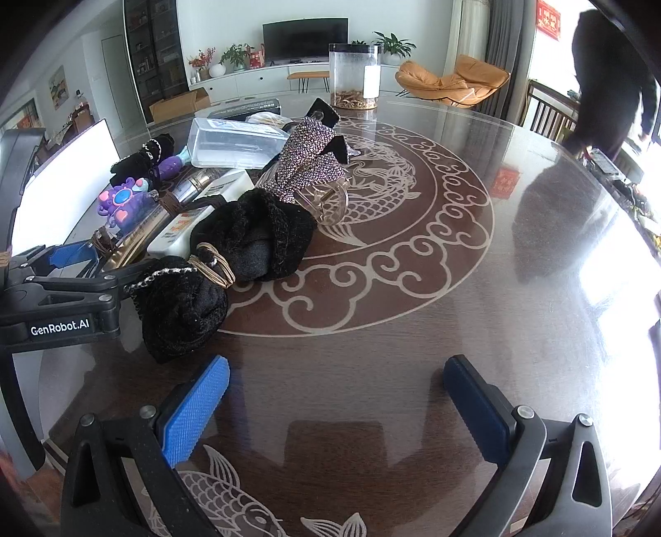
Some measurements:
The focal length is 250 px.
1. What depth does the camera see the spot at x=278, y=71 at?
Around 191.3 centimetres
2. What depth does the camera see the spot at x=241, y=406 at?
Around 10.3 centimetres
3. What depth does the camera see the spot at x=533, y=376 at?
Around 10.5 centimetres
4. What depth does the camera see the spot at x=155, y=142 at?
Around 20.7 centimetres
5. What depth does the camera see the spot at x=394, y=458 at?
Around 8.9 centimetres
